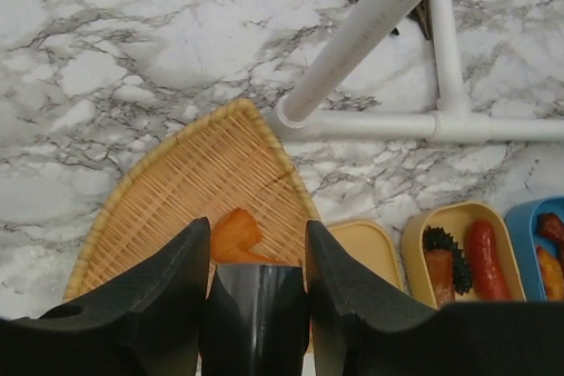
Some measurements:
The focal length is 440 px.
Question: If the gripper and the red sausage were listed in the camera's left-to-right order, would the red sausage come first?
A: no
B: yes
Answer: A

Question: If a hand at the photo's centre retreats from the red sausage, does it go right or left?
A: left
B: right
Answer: A

